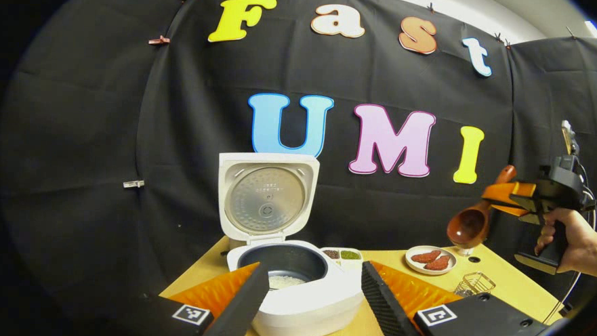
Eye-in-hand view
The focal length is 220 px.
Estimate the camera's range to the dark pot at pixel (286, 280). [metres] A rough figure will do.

0.52

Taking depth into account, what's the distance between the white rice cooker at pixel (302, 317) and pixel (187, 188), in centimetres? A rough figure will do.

78

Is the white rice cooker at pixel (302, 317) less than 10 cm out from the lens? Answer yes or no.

no

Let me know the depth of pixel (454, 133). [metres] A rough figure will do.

0.72

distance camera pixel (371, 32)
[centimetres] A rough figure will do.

70

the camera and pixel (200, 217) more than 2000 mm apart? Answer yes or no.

no

